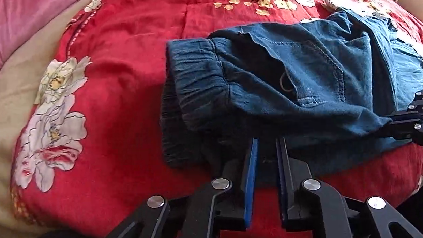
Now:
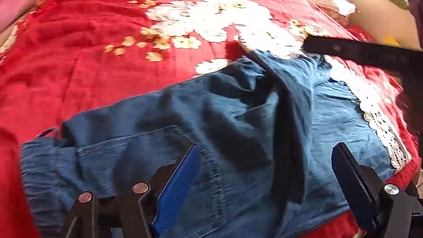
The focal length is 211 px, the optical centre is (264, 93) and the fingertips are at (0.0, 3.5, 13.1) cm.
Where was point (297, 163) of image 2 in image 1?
[390, 87]
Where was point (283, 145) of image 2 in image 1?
[377, 74]
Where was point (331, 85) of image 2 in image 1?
[401, 44]
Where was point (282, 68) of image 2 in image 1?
[366, 21]
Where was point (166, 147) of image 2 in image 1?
[304, 55]
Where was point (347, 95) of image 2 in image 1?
[414, 53]
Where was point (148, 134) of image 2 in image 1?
[290, 44]
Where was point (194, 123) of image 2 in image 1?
[321, 42]
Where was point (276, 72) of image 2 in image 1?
[363, 22]
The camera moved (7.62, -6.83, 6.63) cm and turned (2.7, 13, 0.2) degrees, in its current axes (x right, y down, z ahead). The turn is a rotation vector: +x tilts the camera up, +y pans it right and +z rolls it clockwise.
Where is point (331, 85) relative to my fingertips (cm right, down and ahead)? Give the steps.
Match in image 1: (401, 44)
Lens distortion: too large to triangulate
Depth by eye ≈ 34.8 cm
Right of the camera ≈ 11.5 cm
Down from the camera ≈ -1.5 cm
From the fingertips = (right, down, depth) − fingertips = (11.5, -1.5, 34.8) − (0.0, 3.5, 13.1) = (11.5, -5.0, 21.7) cm
Between the fingers? no
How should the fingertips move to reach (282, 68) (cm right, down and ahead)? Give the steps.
Match in image 1: (366, 21)
Lens distortion: too large to triangulate
Depth by eye ≈ 27.0 cm
Right of the camera = (x − centre x) × depth ÷ focal length = (282 − 264) × 27.0 ÷ 211 = 2.3 cm
Down from the camera = (y − centre y) × depth ÷ focal length = (68 − 93) × 27.0 ÷ 211 = -3.2 cm
From the fingertips = (right, down, depth) − fingertips = (2.3, -3.2, 27.0) − (0.0, 3.5, 13.1) = (2.3, -6.7, 13.9) cm
Between the fingers? no
